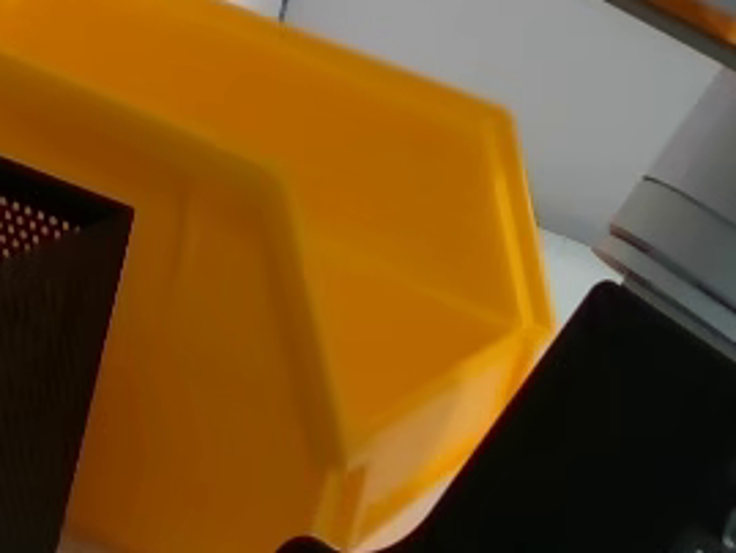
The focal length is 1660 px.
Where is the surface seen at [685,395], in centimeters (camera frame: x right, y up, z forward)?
(4.6, -1.7, 24.2)

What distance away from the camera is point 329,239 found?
0.521 metres

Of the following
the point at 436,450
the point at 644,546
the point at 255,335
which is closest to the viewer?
the point at 644,546

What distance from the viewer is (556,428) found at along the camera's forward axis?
249mm

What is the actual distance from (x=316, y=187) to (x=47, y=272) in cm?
19.4

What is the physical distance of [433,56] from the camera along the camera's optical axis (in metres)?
0.840

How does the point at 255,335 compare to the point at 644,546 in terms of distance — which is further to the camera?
the point at 255,335

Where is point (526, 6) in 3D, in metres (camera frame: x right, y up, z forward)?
(0.078, 0.133, 0.816)

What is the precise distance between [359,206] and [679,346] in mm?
278

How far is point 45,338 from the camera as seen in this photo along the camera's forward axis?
0.345 meters

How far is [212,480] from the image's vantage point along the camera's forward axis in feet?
1.347

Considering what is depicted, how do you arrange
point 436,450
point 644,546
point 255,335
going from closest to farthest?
point 644,546 → point 255,335 → point 436,450

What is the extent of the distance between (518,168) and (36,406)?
193 millimetres

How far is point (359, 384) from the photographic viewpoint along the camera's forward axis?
1.646 feet

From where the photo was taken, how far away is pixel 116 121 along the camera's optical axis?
39.7 cm

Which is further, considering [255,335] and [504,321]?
[504,321]

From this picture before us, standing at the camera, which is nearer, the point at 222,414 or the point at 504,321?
the point at 222,414

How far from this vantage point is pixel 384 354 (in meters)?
0.504

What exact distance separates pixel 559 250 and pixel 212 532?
1.304 ft

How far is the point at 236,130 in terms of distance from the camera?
53.1 centimetres

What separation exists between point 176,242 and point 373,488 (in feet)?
0.254

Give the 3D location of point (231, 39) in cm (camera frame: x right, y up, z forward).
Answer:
(-4.3, 7.5, 52.9)
